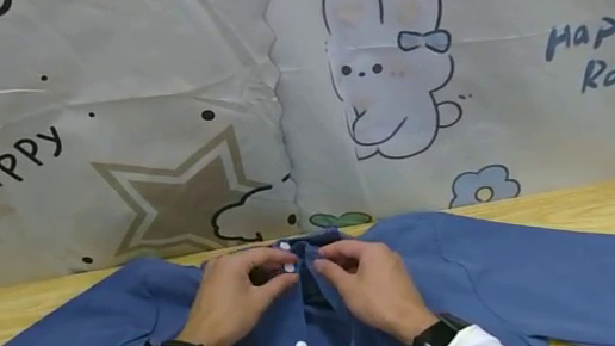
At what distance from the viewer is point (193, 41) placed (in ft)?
1.824

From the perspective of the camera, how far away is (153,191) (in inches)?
26.24

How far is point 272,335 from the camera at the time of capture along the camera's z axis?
59.4 centimetres

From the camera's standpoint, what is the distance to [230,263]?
0.529 m

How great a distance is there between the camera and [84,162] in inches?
25.11

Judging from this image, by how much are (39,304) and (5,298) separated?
0.052 meters

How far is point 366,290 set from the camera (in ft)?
1.670

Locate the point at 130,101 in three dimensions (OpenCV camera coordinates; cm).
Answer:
(-18.0, -8.0, 59.4)

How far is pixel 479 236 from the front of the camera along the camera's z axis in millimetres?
701

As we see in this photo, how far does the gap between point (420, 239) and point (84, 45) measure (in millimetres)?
430

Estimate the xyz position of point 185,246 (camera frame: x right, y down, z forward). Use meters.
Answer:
(-0.153, 0.102, 0.736)

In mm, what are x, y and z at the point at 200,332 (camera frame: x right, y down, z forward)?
(-90, 148, 490)

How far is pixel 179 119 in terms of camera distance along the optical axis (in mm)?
605

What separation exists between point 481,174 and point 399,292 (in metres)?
0.313

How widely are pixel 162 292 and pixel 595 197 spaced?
542 mm

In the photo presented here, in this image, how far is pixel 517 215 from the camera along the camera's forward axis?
0.748 metres
